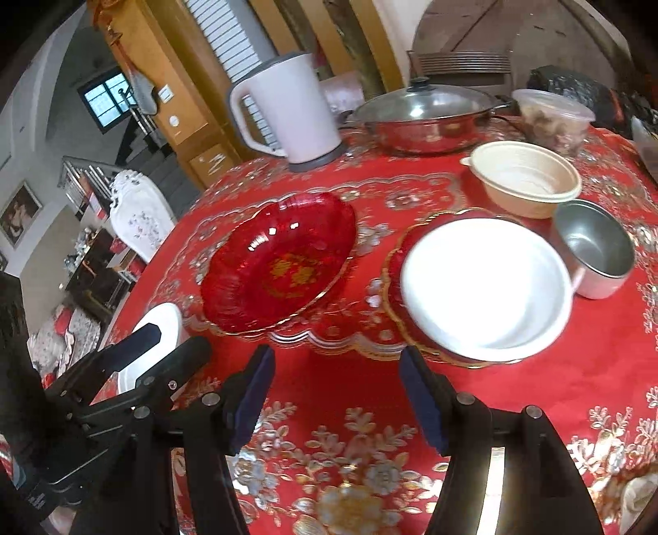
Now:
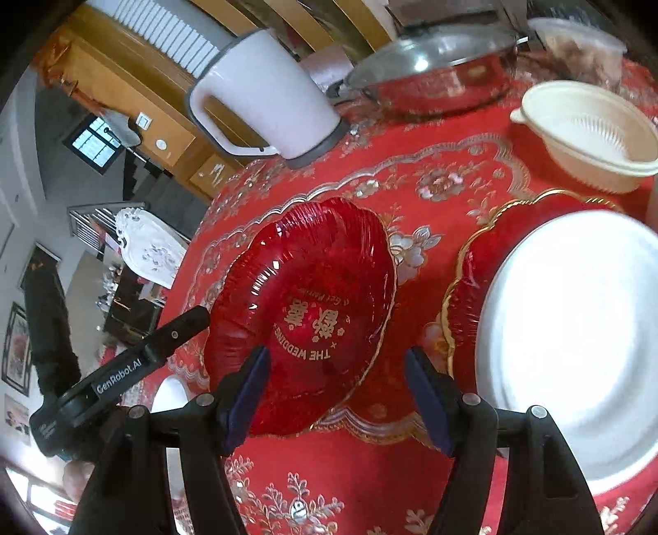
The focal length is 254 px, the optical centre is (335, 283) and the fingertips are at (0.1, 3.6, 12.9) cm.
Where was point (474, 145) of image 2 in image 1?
[434, 179]
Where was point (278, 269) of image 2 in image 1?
[273, 236]
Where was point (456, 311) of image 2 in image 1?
[392, 265]
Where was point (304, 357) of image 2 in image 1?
[281, 296]
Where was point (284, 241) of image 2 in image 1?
[281, 217]
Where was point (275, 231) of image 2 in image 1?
[277, 208]
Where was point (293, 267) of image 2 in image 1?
[284, 237]
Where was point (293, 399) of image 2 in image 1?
[268, 322]
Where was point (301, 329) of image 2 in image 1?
[283, 279]
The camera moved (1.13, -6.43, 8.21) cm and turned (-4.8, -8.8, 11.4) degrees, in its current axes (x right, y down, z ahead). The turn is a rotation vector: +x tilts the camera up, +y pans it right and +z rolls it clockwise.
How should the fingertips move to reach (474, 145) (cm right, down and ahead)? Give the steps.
Same point in image 1: (434, 179)
Lens distortion: too large to triangulate
Depth ≈ 20.3 cm
Right of the camera ≈ 14.2 cm
Down from the camera ≈ -14.0 cm
From the fingertips = (right, down, depth) − fingertips = (14.2, -14.0, 20.3) − (0.1, 3.6, 12.9) = (14.1, -17.6, 7.4) cm
Would closing now pinch that exact spot? no
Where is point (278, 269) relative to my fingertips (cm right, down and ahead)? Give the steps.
Same point in image 1: (273, 236)
Lens distortion: small
Corrected for the turn = (273, 236) rotated by (4.8, 8.8, -11.4) degrees = (302, 225)
Shift in y = 225 − 269 = -44 px
Pixels from centre = 225 − 283 = -58 px
Depth = (focal length × move down − pixels from centre × move ahead) / shift = (254 × (-6.43) − (-58) × 8.21) / (-44) = (-1633.22 − (-476.18)) / (-44) = -1157.04 / (-44) = 26.3 cm
Right of the camera = (x − centre x) × depth / focal length = (278 − 335) × 26.3 / 254 = -5.9 cm
Down from the camera = (y − centre y) × depth / focal length = (269 − 283) × 26.3 / 254 = -1.4 cm
From the fingertips = (right, down, depth) − fingertips = (-5.9, -1.4, 26.3) − (0.1, 3.6, 12.9) = (-6.0, -5.0, 13.4) cm
Would closing now pinch that exact spot? no
